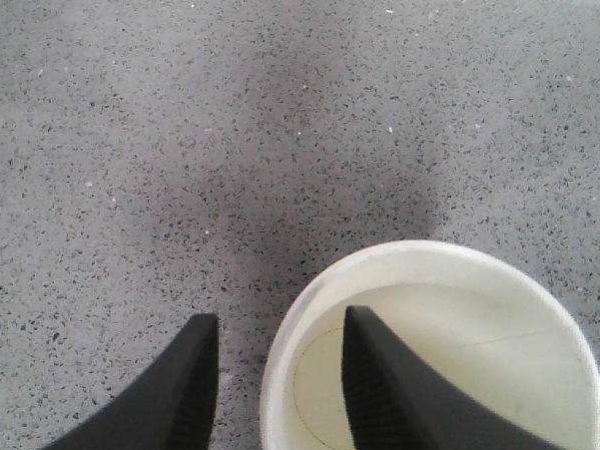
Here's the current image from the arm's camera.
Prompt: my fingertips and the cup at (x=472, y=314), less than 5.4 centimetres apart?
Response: No.

